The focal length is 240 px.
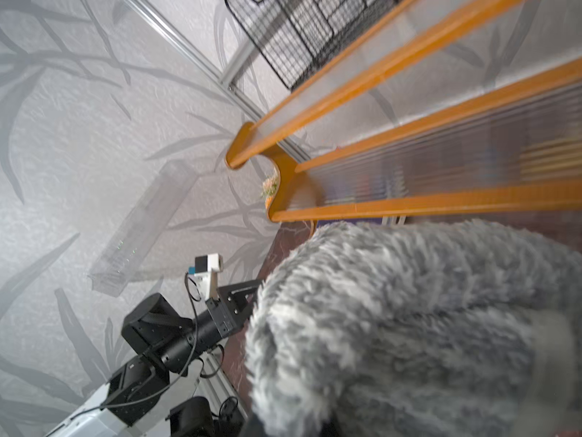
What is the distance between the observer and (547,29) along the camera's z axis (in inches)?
15.24

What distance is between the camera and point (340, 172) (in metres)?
0.439

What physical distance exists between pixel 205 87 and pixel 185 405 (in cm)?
80.1

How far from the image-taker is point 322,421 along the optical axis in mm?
59

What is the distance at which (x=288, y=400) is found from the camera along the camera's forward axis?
5.9 cm

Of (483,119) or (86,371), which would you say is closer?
(483,119)

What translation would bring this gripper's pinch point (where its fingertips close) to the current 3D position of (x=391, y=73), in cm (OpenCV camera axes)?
(8.0, -16.0, 10.3)

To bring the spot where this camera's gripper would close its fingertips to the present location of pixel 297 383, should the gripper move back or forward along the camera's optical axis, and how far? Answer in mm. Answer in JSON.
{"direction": "back", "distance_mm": 35}

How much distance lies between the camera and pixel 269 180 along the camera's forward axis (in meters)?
0.751

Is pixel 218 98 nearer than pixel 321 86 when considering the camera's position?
No

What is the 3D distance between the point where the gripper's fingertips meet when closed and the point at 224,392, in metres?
0.663

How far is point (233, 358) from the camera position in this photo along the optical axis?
0.675 m

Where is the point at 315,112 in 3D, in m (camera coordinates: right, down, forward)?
(0.027, -0.110, 0.275)

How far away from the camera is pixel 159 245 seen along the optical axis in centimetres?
72.4

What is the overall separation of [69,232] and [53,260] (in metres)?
0.070

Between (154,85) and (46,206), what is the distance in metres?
0.402

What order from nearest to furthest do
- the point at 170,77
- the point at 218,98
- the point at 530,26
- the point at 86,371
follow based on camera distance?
1. the point at 530,26
2. the point at 86,371
3. the point at 170,77
4. the point at 218,98

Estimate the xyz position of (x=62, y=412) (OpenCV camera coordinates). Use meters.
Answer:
(-0.562, 0.445, 0.599)

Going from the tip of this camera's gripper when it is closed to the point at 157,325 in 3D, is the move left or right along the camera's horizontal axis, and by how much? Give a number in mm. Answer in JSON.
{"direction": "left", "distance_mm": 211}

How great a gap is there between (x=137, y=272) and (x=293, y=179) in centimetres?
50.8

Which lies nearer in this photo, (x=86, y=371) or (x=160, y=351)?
(x=160, y=351)

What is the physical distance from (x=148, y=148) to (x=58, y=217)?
267 mm

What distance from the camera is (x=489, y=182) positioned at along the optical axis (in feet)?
0.770

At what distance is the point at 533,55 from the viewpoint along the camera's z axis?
41.8 centimetres

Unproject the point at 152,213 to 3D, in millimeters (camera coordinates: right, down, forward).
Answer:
(-402, -13, 714)

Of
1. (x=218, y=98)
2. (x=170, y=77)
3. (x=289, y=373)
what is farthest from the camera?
(x=218, y=98)

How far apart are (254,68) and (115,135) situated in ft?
1.381
